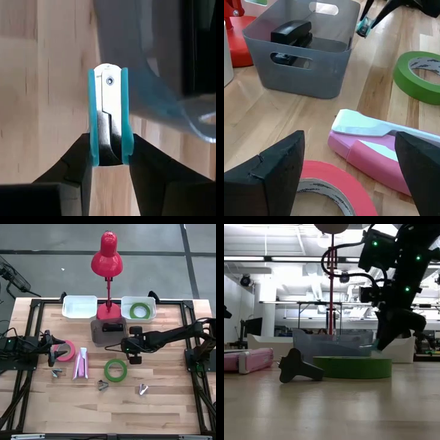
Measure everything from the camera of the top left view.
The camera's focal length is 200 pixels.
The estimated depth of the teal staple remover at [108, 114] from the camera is 4.1 inches.
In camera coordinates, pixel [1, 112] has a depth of 5.0 inches.
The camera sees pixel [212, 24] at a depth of 6.5 inches.
